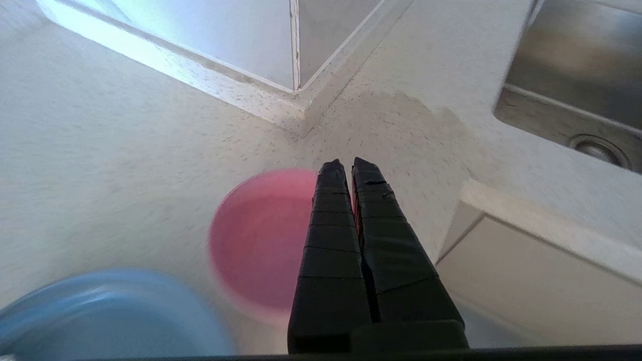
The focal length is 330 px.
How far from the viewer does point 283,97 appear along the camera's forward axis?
342mm

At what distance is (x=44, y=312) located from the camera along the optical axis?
0.24m
